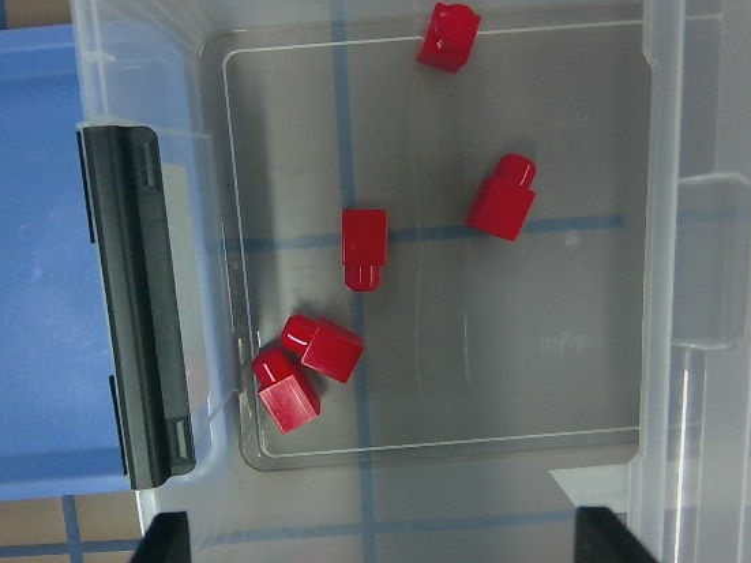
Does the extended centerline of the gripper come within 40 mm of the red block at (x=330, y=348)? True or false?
True.
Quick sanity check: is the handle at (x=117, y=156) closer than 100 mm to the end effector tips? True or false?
False.
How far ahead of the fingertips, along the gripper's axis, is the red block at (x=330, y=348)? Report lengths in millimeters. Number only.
280
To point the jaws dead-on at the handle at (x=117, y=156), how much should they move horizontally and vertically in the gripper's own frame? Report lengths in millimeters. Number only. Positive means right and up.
[-110, 106]
